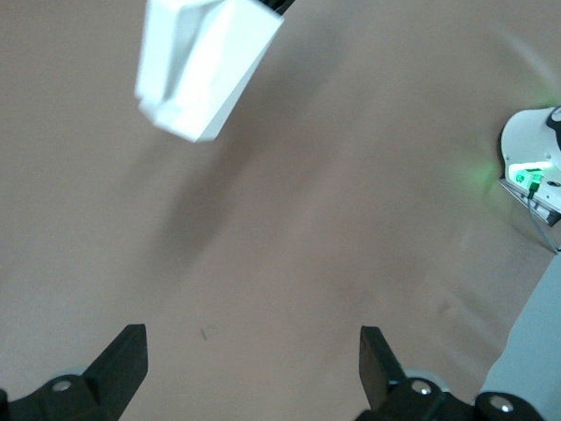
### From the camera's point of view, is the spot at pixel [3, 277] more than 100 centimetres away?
nope

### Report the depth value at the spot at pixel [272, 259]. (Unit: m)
~0.629 metres

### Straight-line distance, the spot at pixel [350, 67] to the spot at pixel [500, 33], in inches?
~13.5 inches

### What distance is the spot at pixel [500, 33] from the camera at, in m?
~0.737 metres

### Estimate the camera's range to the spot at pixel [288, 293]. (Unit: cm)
~63.4 centimetres

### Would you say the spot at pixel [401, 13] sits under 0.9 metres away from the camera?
yep

